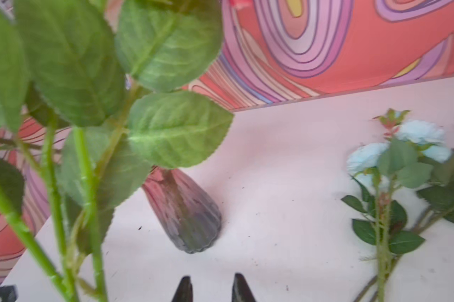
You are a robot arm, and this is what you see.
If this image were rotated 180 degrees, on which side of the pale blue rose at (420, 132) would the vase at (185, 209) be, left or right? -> right
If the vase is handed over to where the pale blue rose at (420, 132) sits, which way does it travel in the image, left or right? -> right
